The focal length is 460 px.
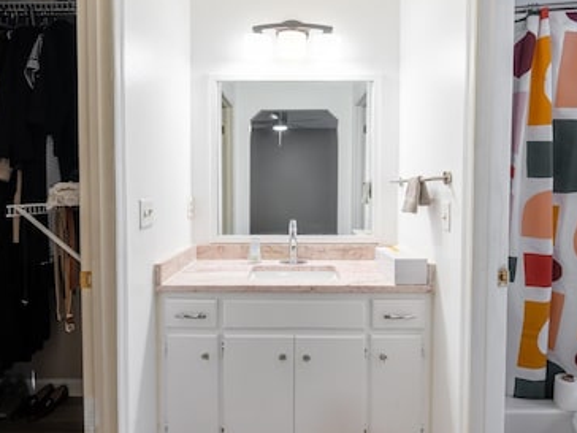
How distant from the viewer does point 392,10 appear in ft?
8.27

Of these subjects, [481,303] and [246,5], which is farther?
[246,5]

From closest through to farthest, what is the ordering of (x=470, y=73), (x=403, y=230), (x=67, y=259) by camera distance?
1. (x=470, y=73)
2. (x=67, y=259)
3. (x=403, y=230)

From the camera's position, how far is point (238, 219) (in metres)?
2.65

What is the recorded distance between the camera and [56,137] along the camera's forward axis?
209cm

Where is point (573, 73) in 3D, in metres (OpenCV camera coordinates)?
(1.23, -0.62, 1.92)

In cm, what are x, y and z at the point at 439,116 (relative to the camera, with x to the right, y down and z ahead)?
(61, -40, 181)

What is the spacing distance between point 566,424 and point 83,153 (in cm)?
208

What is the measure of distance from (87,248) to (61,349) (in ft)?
4.68

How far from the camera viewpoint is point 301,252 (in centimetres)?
260

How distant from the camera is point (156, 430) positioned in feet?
6.66

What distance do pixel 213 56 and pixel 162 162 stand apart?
85 centimetres

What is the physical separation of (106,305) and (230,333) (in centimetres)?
63

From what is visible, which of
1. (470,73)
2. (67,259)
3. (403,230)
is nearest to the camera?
(470,73)

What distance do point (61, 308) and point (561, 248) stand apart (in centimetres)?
220

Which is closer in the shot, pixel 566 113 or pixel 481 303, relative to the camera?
pixel 481 303

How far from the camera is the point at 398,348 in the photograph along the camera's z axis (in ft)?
6.57

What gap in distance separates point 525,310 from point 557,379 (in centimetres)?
30

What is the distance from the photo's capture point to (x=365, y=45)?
2.54m

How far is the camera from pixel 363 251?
8.54 feet

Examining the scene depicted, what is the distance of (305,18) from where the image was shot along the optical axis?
254 centimetres

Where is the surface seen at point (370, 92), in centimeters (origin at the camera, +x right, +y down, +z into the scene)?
(47, -71, 257)

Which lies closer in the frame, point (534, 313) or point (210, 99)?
point (534, 313)
